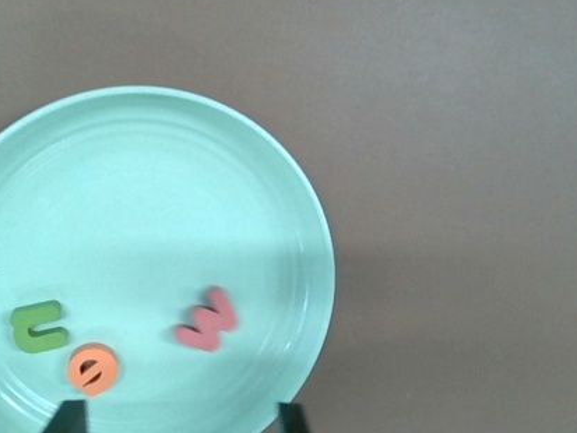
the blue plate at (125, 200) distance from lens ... 27.0 centimeters
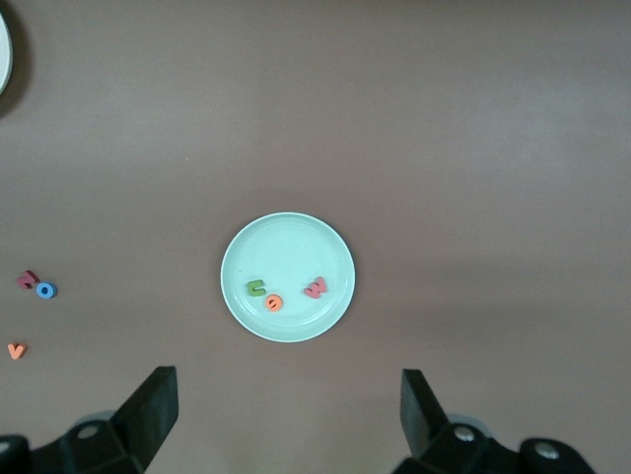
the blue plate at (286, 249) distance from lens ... 57.8 centimeters
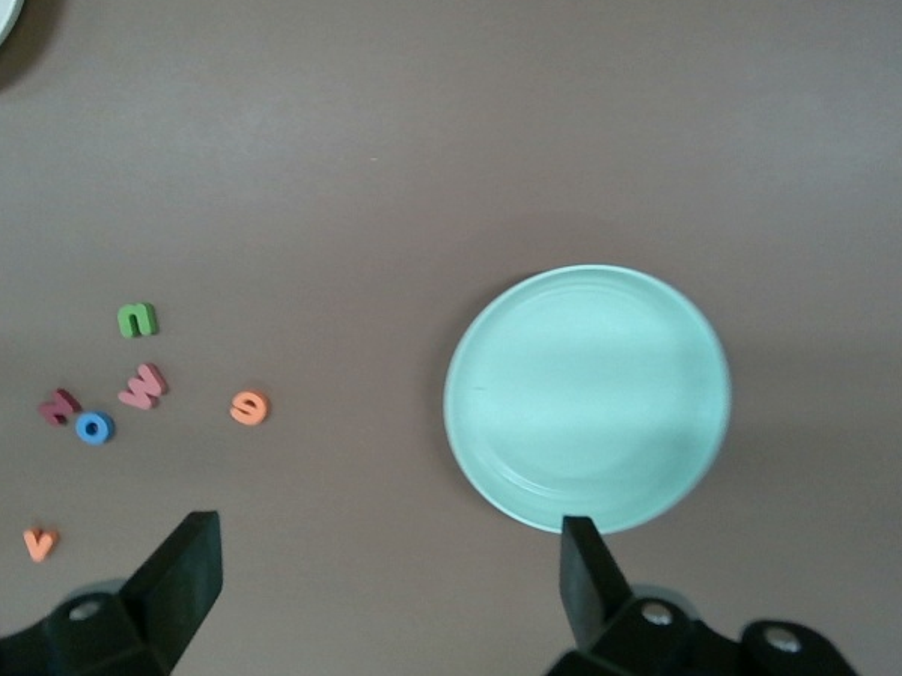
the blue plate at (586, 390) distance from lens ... 43.0 centimeters
